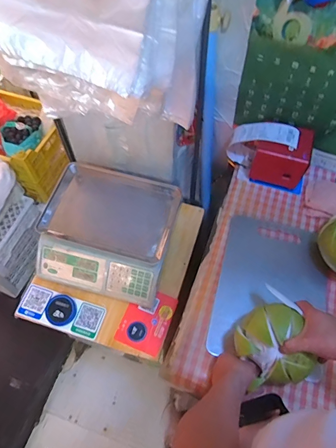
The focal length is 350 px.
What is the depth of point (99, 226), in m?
0.881
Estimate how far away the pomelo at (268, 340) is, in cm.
64.7
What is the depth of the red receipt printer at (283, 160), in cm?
86.9
